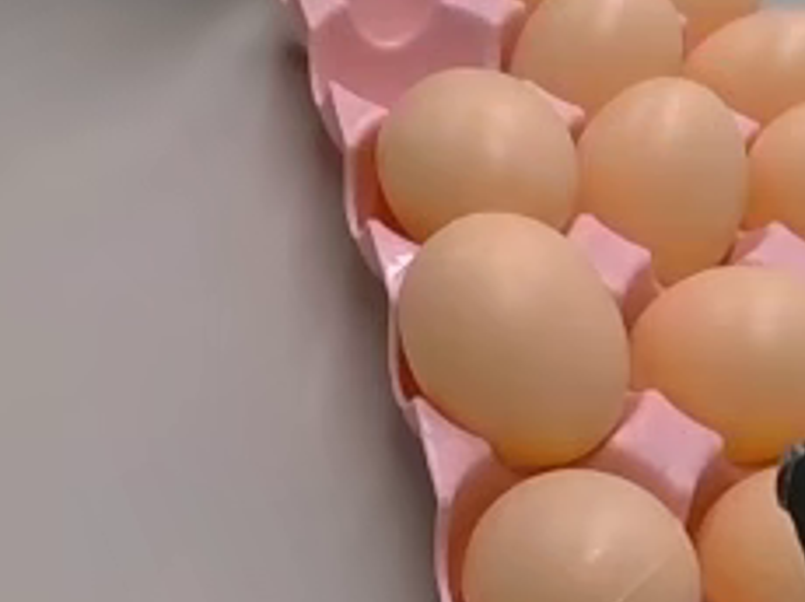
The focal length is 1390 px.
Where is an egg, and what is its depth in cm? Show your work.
Pixel: (509, 320)
Opposite edges: (415, 256), (620, 415)
Size in pixels = sqrt((620 - 415)^2 + (415 - 256)^2) = 259 px
Physical size ≈ 4.7 cm
Depth = focal length * physical size / size in pixels = 1390 * 4.7 / 259 = 25.2 cm
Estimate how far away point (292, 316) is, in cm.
30.8
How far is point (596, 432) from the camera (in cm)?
25.1
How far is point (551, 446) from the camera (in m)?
0.249
